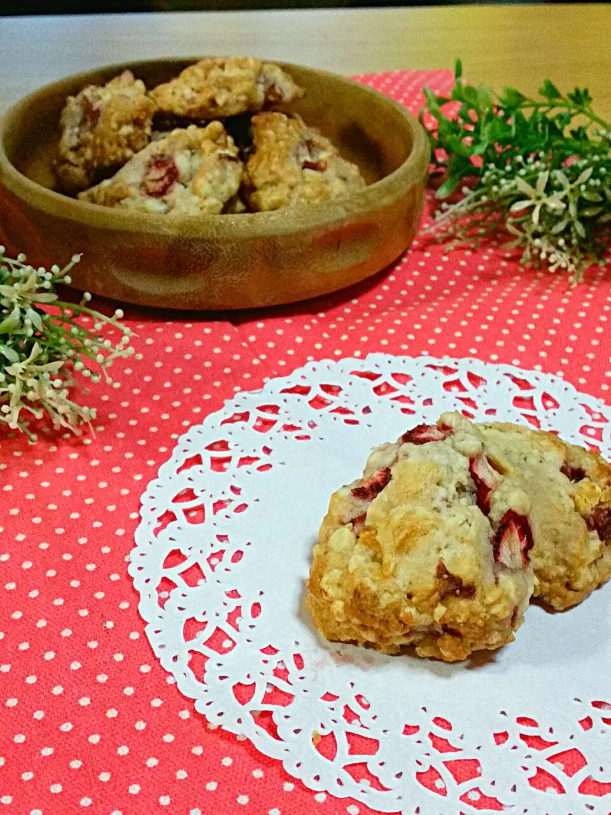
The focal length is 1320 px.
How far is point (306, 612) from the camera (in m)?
0.367
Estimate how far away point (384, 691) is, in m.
0.345
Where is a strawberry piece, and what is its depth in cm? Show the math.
Location: (513, 540)
Edges: (512, 568), (513, 510)
Size in the image = sqrt((513 - 512)^2 + (568 - 510)^2) = 58 px
Actual size: about 1.5 cm
Depth = focal length * actual size / size in the image = 1320 * 1.5 / 58 = 34.1 cm
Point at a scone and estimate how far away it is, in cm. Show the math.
Location: (426, 547)
Edges: (367, 643), (485, 445)
Size in the image = sqrt((485 - 367)^2 + (643 - 445)^2) = 230 px
Actual size: about 6.1 cm
Depth = focal length * actual size / size in the image = 1320 * 6.1 / 230 = 35.0 cm
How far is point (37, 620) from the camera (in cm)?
37.1
